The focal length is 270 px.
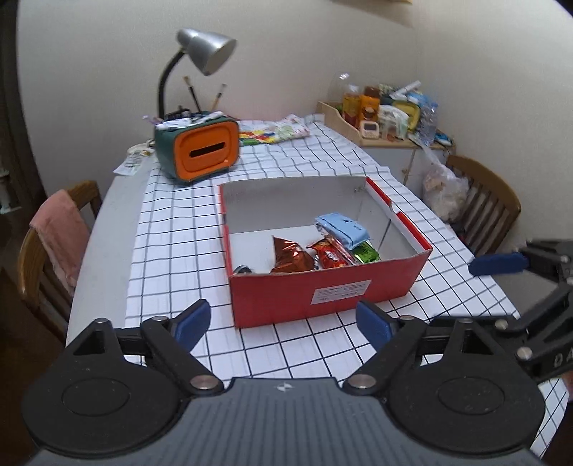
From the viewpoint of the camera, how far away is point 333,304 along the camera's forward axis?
36.2cm

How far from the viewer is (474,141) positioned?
0.932 meters

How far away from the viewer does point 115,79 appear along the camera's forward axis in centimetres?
71.3

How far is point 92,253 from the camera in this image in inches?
16.98

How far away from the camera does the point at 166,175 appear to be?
65.8 cm

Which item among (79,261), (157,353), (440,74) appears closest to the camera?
(157,353)

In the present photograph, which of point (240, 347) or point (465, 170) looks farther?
point (465, 170)

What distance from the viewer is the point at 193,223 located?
520 mm

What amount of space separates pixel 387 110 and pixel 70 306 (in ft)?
4.165

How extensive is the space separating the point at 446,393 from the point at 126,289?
1.473ft

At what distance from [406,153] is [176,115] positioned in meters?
0.865

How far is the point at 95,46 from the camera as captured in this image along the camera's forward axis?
23.36 inches

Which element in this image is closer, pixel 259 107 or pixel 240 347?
pixel 240 347

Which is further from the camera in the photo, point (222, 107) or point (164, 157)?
point (222, 107)

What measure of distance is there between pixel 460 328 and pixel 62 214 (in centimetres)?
77.3

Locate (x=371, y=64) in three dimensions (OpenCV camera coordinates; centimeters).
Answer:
(40.5, -80.5, 100.4)

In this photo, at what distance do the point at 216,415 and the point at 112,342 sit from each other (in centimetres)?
4.5

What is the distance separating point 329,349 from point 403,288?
6.04 inches

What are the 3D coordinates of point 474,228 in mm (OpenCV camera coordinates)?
(874, -46, 1004)

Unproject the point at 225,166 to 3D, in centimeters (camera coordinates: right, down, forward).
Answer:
(-15.3, -18.8, 67.4)

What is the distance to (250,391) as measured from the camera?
2.19 inches

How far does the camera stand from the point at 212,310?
1.223 ft

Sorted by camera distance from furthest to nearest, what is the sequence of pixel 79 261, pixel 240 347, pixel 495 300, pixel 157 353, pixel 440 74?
pixel 440 74, pixel 79 261, pixel 495 300, pixel 240 347, pixel 157 353
